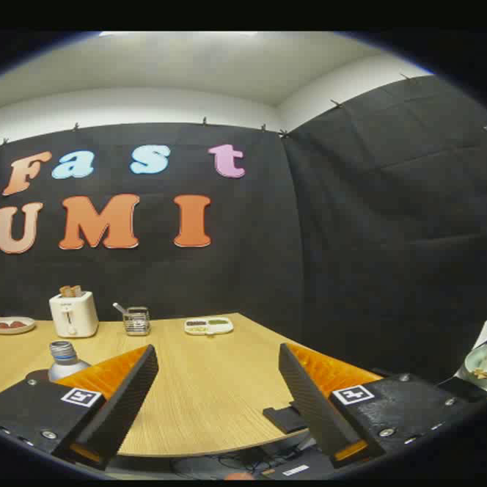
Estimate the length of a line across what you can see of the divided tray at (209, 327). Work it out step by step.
Real size ≈ 19.1 cm
Edge pixels: (183, 327), (233, 325)
Size in the image = sqrt((233 - 183)^2 + (327 - 325)^2) = 50 px
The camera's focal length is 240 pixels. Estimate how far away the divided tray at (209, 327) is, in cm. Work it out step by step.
Depth = focal length * real size / size in the image = 240 * 19.1 / 50 = 91.7 cm
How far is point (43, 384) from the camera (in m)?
0.067
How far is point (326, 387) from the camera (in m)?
0.084
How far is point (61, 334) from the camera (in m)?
0.666
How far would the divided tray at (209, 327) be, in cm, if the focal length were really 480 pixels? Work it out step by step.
Depth = focal length * real size / size in the image = 480 * 19.1 / 50 = 183.4 cm
